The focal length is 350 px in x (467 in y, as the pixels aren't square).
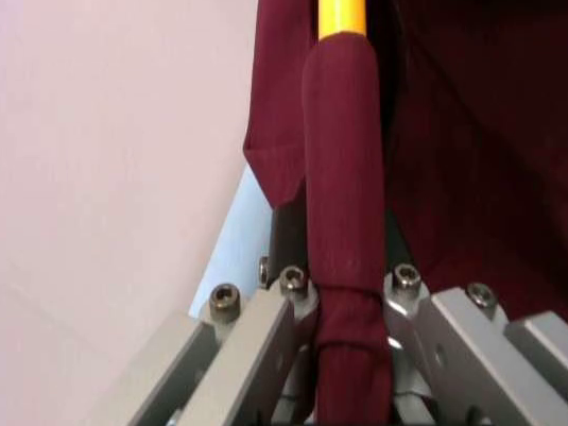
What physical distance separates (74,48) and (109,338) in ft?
0.993

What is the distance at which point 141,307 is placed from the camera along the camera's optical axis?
1.695 ft

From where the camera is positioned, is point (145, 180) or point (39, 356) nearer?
point (39, 356)

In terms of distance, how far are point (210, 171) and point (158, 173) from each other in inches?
4.30

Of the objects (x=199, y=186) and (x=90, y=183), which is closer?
(x=90, y=183)

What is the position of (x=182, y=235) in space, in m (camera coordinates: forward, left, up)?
(0.583, 0.171, -0.028)

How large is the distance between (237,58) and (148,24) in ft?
0.679

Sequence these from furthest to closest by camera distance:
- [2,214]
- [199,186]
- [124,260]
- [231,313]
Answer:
[199,186]
[124,260]
[2,214]
[231,313]

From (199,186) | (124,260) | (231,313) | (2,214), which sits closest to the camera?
(231,313)

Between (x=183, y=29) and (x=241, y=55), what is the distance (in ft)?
0.491

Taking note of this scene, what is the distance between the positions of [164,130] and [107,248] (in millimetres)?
173

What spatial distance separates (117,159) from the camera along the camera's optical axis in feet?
1.664

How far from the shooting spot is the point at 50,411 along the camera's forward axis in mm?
416

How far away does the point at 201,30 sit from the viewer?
0.662 m

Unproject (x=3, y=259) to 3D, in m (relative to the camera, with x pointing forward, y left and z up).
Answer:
(0.392, 0.315, -0.039)

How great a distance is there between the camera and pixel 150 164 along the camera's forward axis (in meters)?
0.549

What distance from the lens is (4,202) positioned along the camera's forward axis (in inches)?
15.62

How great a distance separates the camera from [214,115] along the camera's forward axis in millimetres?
667

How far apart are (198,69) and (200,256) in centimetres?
26.2

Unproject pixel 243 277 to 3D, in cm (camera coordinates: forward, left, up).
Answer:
(54.2, 6.2, -7.6)

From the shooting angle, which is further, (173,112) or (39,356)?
(173,112)

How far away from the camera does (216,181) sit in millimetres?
653

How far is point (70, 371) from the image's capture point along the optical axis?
1.432 feet
